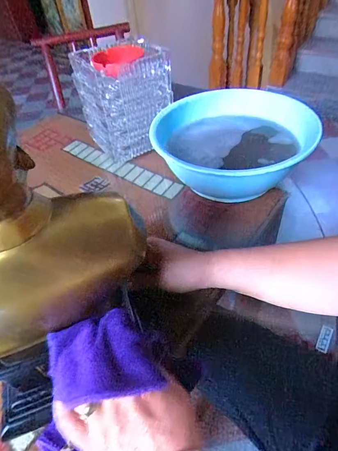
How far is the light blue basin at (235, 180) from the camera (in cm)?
54.3
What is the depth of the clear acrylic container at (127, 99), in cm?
63.2
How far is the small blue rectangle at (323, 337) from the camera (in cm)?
35.9
